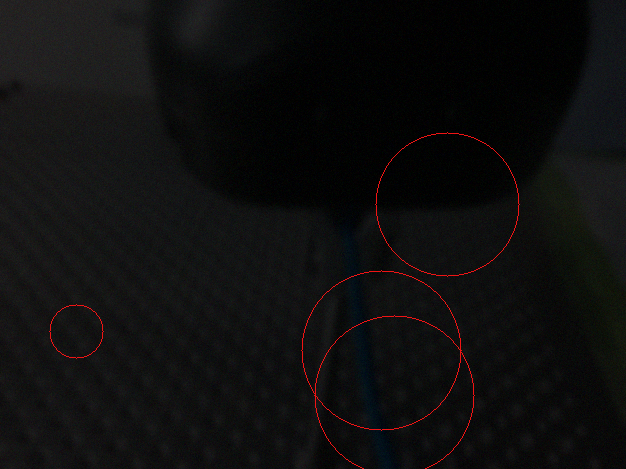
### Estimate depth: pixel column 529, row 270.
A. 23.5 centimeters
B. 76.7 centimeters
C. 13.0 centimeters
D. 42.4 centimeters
D.

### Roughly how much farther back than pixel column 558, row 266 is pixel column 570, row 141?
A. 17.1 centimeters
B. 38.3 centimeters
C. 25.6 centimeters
C.

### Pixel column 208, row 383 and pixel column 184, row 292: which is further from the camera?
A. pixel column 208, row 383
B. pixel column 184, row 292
B.

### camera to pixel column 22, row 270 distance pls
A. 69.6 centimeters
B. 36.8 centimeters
B.

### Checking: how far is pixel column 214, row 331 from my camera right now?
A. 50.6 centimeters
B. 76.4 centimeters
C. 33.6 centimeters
C.

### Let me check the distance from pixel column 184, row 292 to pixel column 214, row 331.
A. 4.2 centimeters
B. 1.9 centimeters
A.

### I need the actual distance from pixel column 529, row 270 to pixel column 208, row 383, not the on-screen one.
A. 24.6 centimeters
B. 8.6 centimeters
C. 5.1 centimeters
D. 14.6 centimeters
A.

